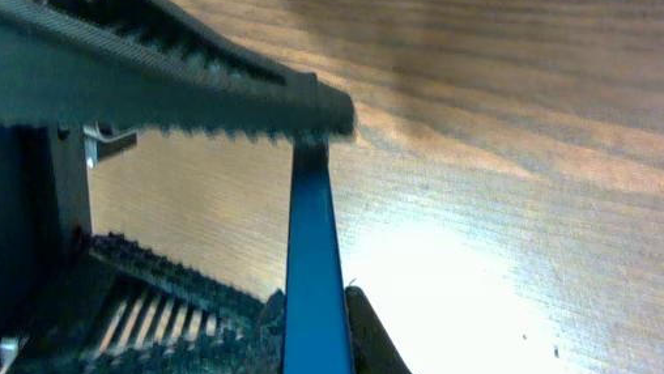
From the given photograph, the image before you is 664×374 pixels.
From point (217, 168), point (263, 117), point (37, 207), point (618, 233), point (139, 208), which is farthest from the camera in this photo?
point (139, 208)

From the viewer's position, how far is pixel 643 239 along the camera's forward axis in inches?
8.21

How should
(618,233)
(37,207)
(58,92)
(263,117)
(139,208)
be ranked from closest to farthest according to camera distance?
(58,92) → (263,117) → (37,207) → (618,233) → (139,208)

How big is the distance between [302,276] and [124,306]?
0.070 meters

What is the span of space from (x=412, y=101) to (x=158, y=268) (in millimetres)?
173

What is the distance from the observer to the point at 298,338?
2.87 inches

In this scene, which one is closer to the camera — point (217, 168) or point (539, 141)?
point (539, 141)

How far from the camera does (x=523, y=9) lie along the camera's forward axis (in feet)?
0.732

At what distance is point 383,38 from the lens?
25.6 cm

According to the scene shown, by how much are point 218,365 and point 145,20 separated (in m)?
0.090

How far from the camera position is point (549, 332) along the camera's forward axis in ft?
0.747

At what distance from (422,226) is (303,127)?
17.8cm

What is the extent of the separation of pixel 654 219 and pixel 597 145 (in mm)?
41

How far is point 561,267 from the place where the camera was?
0.223 metres

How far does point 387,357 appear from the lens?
6.7 centimetres

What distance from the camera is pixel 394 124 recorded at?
10.11 inches

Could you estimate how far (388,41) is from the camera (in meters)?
0.255

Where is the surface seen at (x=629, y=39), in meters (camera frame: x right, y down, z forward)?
(0.140, -0.070, 0.206)

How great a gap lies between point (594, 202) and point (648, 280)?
0.042 metres

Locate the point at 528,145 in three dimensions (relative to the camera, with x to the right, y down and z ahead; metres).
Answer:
(0.102, -0.022, 0.226)

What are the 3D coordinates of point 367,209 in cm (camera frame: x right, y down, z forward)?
(2.2, 1.4, 26.6)

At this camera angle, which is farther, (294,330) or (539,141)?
(539,141)

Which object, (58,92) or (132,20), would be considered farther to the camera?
(132,20)
